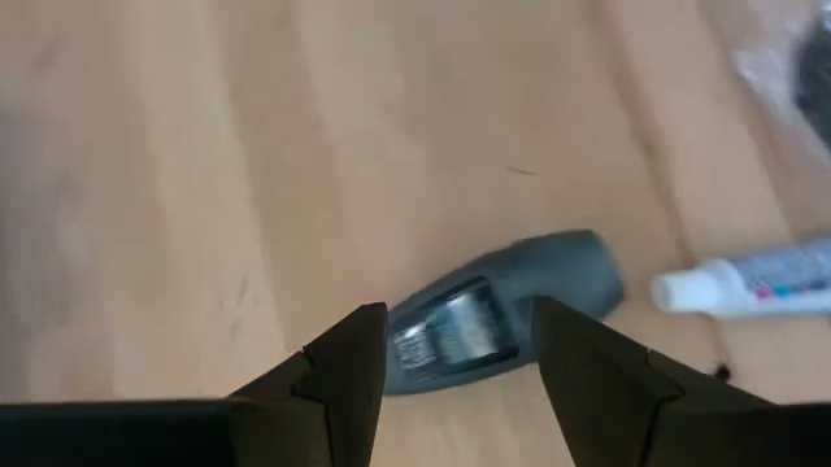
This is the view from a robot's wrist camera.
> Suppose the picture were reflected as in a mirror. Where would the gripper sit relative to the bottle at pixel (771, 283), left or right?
Right.
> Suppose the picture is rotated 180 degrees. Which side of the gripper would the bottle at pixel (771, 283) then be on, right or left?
Left.
